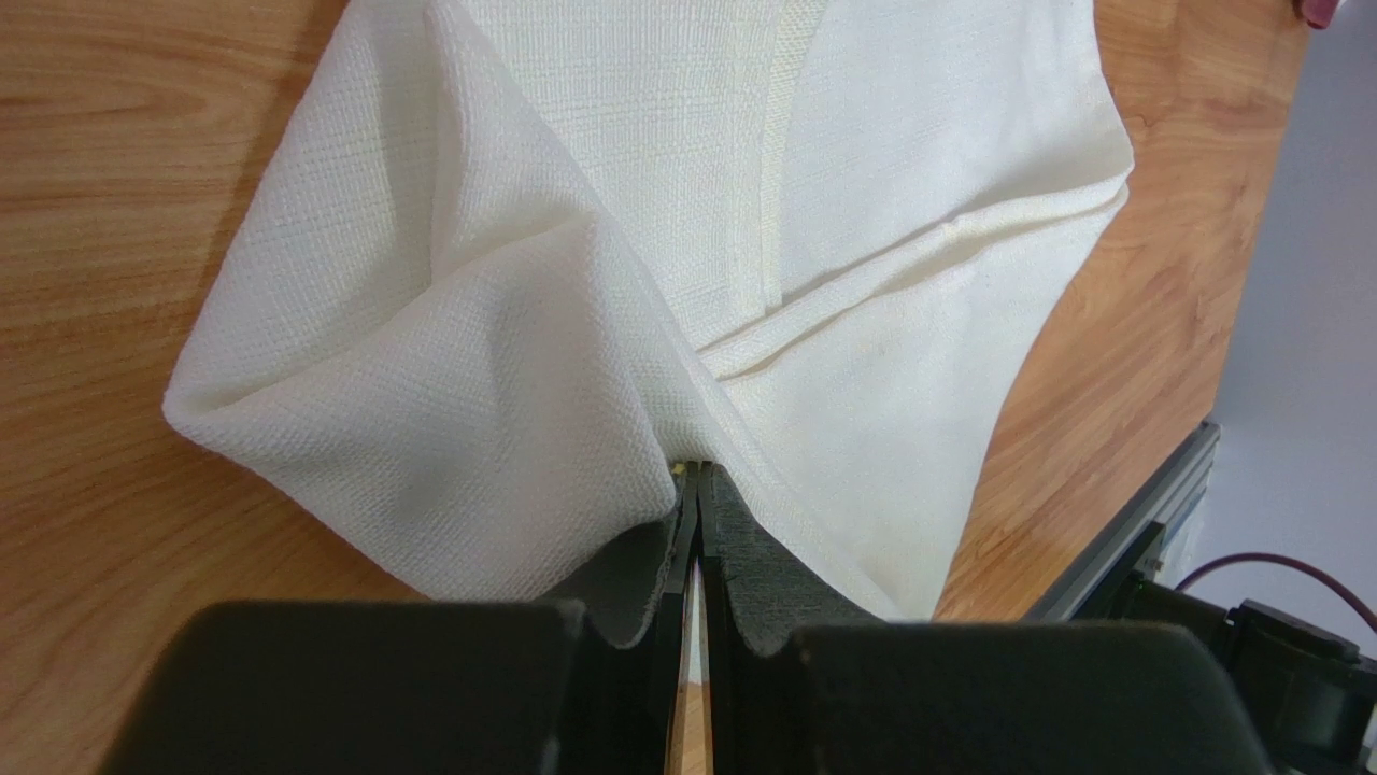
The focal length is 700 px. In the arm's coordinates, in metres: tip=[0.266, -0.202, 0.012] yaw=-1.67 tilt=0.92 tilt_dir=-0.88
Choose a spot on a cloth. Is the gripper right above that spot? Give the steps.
Cloth: at (652, 233)
Going straight down, the gripper lands at: (668, 471)
Gap right in the picture ≈ -0.006 m
Gap up in the picture ≈ 0.053 m
Picture right, in the arm's axes = (cos(yaw), sin(yaw)) = (cos(-1.67), sin(-1.67)) = (-0.099, -0.995)
Picture up, in the arm's axes = (-sin(yaw), cos(yaw)) = (0.995, -0.099)
Move = gap right × picture right + gap up × picture up = -0.006 × (-0.099, -0.995) + 0.053 × (0.995, -0.099) = (0.053, 0.001) m
New position = tip + move = (0.266, -0.202) + (0.053, 0.001) = (0.319, -0.201) m
Distance to move = √(0.053² + 0.001²) = 0.053 m
Lined up (within 0.02 m)? 0.053 ≥ 0.02, so no
